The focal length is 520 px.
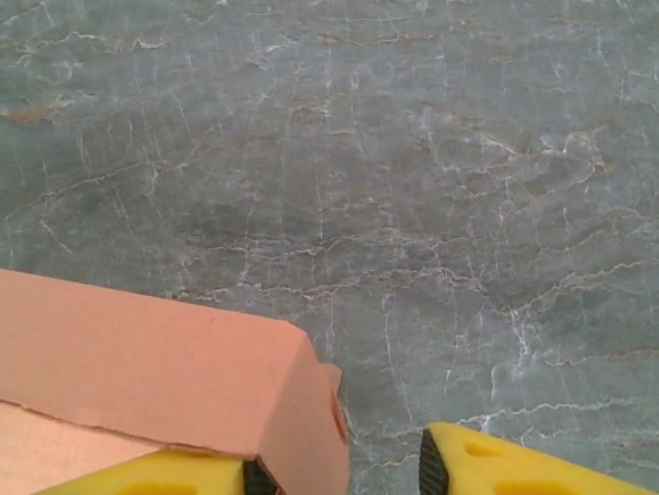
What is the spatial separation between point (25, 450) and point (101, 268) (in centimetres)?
15.4

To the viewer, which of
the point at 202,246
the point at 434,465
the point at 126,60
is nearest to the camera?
the point at 434,465

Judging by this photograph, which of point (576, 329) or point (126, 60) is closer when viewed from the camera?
point (576, 329)

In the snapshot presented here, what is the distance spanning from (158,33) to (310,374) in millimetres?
228

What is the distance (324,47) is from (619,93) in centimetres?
14.1

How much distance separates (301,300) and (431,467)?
0.461ft

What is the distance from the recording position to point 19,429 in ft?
0.28

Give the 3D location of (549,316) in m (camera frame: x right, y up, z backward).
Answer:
(0.091, -0.028, -0.211)

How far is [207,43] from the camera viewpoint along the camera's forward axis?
25.7 centimetres

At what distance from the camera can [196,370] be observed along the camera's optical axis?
0.276ft

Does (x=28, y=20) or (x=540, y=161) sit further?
(x=28, y=20)

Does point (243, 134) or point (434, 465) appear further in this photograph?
point (243, 134)

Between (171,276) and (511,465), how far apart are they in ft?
0.59

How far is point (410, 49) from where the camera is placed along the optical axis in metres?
0.25

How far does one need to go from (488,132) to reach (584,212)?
2.17 inches

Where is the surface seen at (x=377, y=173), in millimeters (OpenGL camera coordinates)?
(21, 33, -233)

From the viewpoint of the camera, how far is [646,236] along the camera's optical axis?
0.711ft

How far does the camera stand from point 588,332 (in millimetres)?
208

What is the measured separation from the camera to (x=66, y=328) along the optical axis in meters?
0.09

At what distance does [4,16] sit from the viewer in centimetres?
26.9

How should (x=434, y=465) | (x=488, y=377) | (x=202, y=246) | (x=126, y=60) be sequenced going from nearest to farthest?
(x=434, y=465)
(x=488, y=377)
(x=202, y=246)
(x=126, y=60)

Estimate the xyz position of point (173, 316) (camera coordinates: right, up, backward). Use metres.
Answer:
(-0.027, -0.012, -0.090)

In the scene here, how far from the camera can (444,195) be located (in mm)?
228
